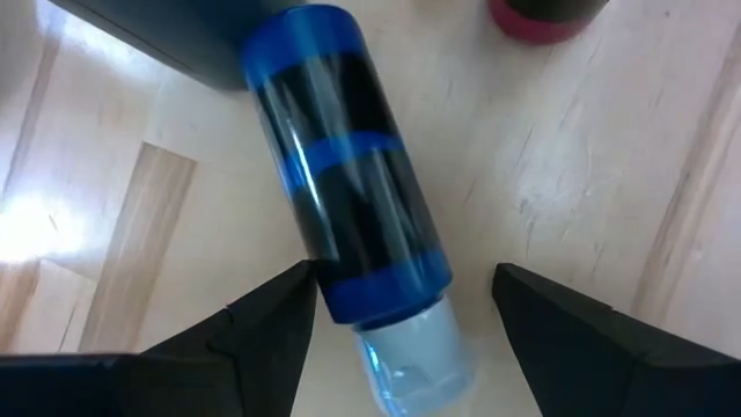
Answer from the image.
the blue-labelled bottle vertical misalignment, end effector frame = up by 1 inch
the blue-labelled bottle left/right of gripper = left
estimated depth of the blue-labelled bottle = 3 inches
